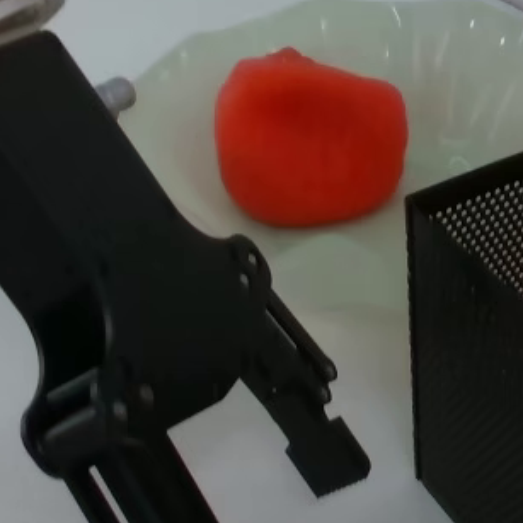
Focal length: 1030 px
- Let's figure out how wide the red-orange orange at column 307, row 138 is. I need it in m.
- 0.082 m
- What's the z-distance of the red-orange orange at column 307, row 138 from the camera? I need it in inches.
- 16.7 in
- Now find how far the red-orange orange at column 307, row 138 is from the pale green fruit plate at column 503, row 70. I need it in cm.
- 11.8 cm
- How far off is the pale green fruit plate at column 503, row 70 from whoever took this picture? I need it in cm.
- 49.0 cm
